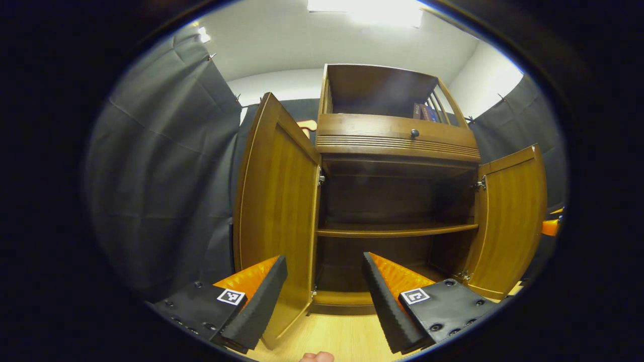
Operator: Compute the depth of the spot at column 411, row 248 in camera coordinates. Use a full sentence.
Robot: The spot at column 411, row 248 is at a depth of 65.7 centimetres.
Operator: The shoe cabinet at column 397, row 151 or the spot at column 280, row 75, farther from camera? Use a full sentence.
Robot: Of the shoe cabinet at column 397, row 151 and the spot at column 280, row 75, the one with the larger depth is the spot at column 280, row 75.
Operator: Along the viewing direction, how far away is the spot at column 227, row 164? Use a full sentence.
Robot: The estimated depth of the spot at column 227, row 164 from the camera is 89.8 centimetres.
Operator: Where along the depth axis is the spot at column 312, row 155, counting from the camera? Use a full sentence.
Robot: In camera coordinates, the spot at column 312, row 155 has a depth of 35.0 centimetres.
